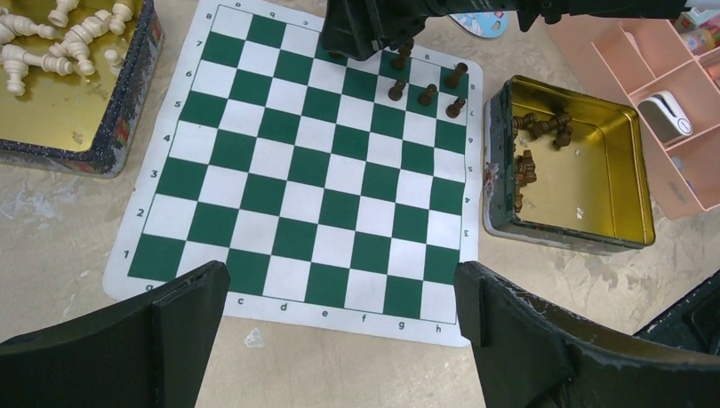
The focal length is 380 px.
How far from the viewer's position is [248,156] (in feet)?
1.21

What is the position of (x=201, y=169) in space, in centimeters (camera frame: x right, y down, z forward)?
(-14.7, -3.2, 35.6)

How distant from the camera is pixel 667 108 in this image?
456mm

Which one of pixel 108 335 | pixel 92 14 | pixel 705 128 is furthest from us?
pixel 705 128

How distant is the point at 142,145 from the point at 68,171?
6.0cm

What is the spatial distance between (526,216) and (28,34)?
0.52 meters

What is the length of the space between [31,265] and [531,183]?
479mm

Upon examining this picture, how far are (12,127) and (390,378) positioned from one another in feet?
1.30

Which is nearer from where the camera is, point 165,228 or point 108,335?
point 108,335

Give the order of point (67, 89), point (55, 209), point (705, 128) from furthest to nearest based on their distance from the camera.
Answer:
point (705, 128)
point (67, 89)
point (55, 209)

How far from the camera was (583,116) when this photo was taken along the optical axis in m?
0.46

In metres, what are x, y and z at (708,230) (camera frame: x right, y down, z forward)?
(0.452, 0.035, 0.484)

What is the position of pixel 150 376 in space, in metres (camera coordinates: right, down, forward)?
(-0.052, 0.043, 0.094)

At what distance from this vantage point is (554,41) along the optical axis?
0.52 m

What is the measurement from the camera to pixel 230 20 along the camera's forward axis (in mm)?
411

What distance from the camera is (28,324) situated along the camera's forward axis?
29.2cm

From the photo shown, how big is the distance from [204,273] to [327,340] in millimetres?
236

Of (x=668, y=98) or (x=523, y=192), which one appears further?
(x=668, y=98)

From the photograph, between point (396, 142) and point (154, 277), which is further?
point (396, 142)

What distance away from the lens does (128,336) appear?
0.279 feet

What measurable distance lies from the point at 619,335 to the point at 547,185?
402mm

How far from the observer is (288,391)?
32.0 cm

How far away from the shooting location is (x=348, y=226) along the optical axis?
0.37 metres
